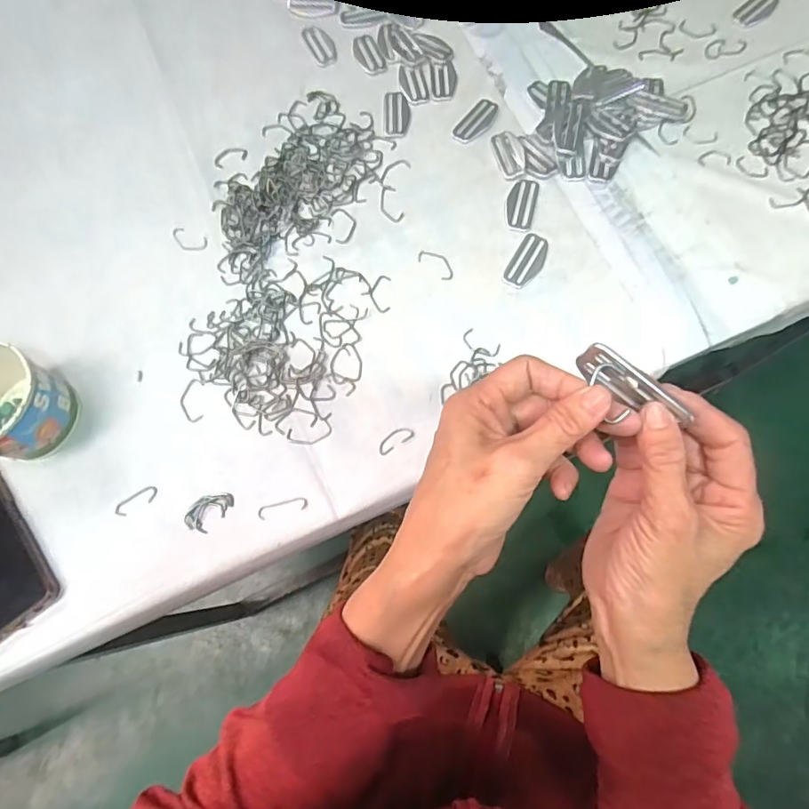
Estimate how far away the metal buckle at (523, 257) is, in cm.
50.4
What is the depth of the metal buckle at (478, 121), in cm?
55.5
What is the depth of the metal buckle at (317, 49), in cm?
60.6
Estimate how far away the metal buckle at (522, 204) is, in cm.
52.2
